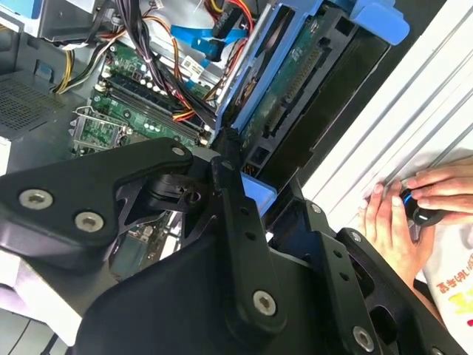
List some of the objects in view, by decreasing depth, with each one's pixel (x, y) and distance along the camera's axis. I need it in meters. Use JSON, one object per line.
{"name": "green motherboard", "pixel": [148, 127], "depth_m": 0.408}
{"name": "green motherboard", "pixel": [125, 61], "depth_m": 0.372}
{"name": "blue plastic drive bracket", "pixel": [264, 195], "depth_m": 0.126}
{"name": "blue plastic drive bracket", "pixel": [380, 18], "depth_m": 0.096}

